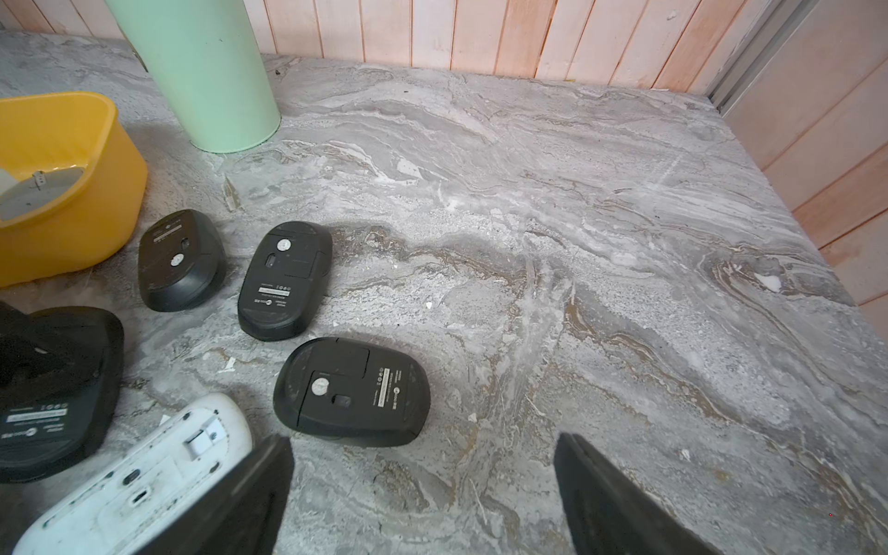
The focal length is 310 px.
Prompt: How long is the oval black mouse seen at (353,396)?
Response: The estimated length of the oval black mouse seen at (353,396) is 9.7 cm.

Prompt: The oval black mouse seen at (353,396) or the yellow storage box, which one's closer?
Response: Of the yellow storage box and the oval black mouse seen at (353,396), the camera is closer to the oval black mouse.

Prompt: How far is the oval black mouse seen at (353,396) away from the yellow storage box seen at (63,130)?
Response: The straight-line distance between the oval black mouse seen at (353,396) and the yellow storage box seen at (63,130) is 38.4 cm.

